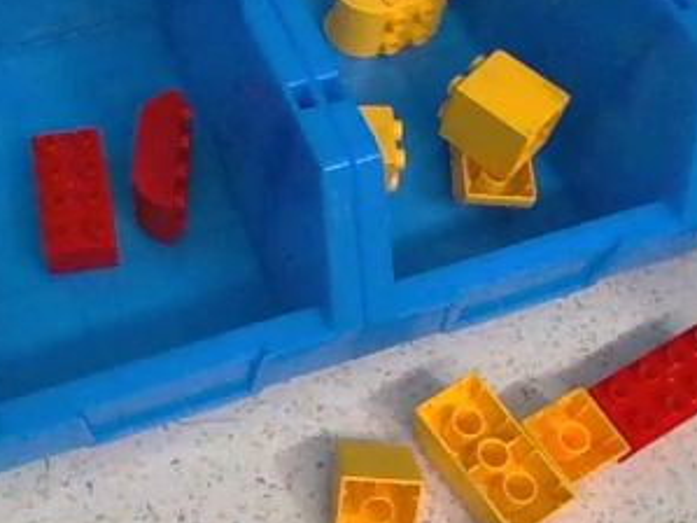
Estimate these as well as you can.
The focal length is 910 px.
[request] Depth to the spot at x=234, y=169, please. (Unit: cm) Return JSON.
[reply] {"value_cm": 41}
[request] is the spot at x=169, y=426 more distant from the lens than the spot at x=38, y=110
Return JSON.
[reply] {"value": false}
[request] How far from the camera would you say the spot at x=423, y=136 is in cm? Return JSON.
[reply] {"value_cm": 46}
